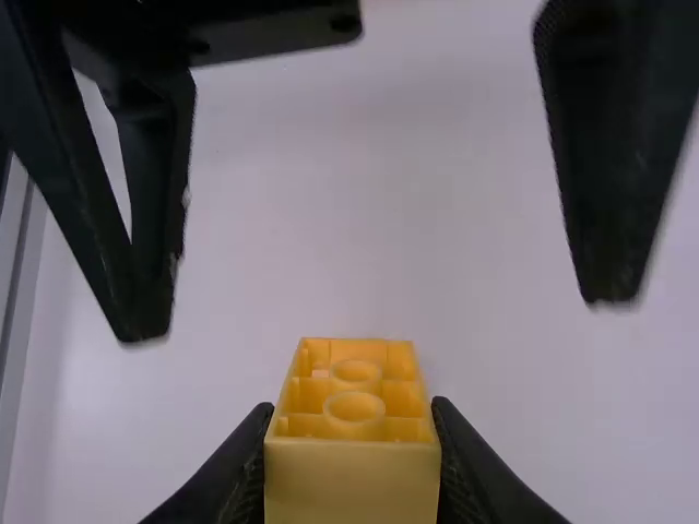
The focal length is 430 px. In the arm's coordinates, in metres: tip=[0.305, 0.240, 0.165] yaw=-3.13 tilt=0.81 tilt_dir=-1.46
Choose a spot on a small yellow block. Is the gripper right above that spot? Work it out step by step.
Small yellow block: at (353, 479)
Spot straight below the gripper: (353, 424)
Gap right in the image ~ 0.002 m
Gap up in the image ~ -0.009 m
Image right, in the arm's axes = (cos(yaw), sin(yaw)) = (cos(-3.13), sin(-3.13)) = (-1.000, -0.012)
Image up, in the arm's axes = (-sin(yaw), cos(yaw)) = (0.012, -1.000)
Move = gap right * image right + gap up * image up = 0.002 * (-1.000, -0.012) + (-0.009) * (0.012, -1.000) = (-0.002, 0.009) m
New position = tip + move = (0.305, 0.240) + (-0.002, 0.009) = (0.303, 0.249) m
Length of the move = sqrt((-0.002)**2 + 0.009**2) = 0.009 m
Lined up (within 0.02 m)? 0.009 < 0.02, so yes
